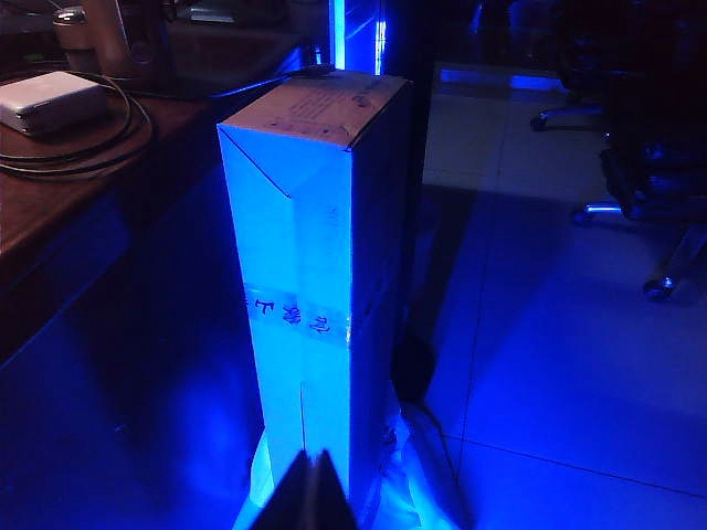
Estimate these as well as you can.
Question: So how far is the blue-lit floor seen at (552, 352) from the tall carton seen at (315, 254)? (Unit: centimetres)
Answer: Straight line: 100.9cm.

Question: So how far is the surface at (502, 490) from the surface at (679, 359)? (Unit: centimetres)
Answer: Straight line: 61.7cm.

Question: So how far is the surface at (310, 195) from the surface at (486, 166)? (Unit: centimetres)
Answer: Straight line: 182.7cm.

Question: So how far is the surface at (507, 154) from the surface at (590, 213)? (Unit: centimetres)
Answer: Straight line: 57.4cm.

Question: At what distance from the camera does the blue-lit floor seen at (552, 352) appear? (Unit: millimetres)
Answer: About 1267mm.

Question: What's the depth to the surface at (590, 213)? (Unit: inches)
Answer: It's roughly 68.4in from the lens.

